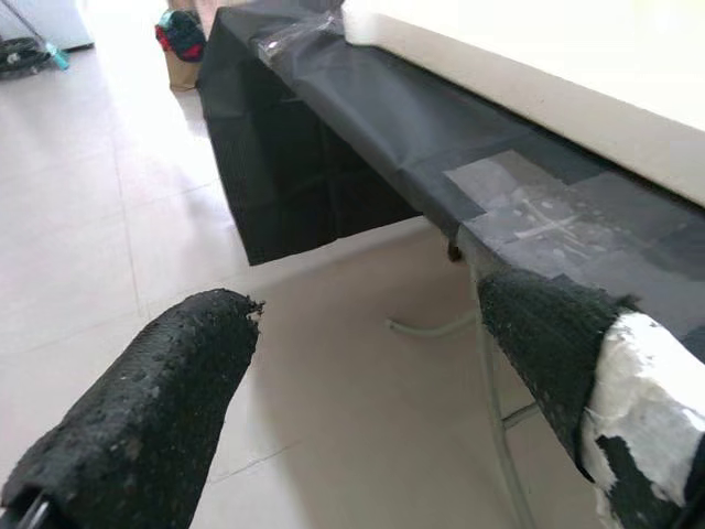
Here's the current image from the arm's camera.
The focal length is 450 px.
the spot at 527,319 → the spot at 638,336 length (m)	0.023
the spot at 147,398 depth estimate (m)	0.063
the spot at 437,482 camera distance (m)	0.791
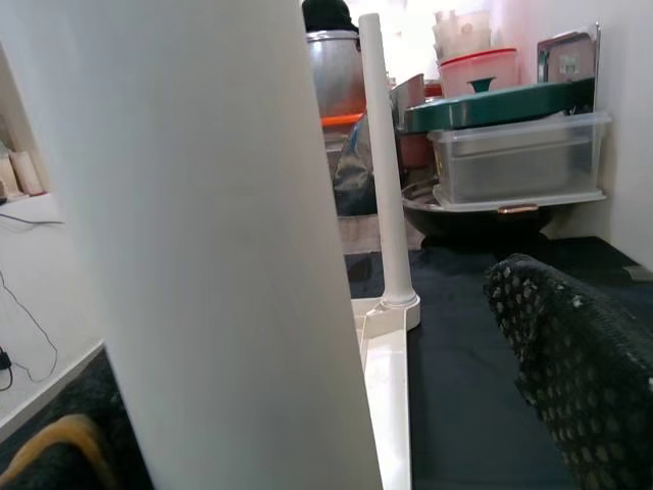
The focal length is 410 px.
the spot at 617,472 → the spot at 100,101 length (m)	0.096
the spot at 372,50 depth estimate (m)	0.460
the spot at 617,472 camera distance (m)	0.063
